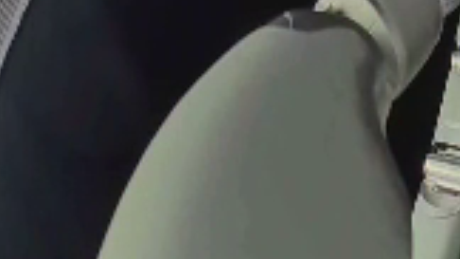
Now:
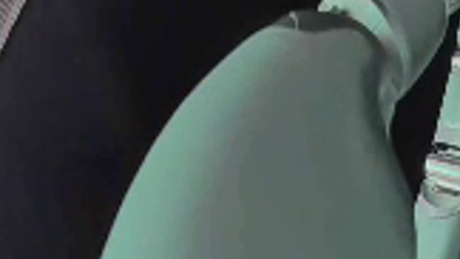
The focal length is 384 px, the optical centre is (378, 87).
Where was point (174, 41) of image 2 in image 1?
[189, 13]
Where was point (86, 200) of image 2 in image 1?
[106, 178]
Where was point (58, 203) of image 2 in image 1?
[77, 183]
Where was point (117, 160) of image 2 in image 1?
[136, 135]
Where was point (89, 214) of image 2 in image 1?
[109, 192]
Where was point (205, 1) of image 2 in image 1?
out of view
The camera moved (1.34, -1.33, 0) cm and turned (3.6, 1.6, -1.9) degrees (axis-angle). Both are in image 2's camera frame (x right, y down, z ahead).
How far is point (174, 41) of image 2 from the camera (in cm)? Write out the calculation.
In image 1: (189, 13)
Lens distortion: too large to triangulate
Estimated depth: about 73.5 cm
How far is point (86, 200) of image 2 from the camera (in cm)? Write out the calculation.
In image 1: (106, 178)
Lens distortion: too large to triangulate
Estimated depth: about 65.3 cm
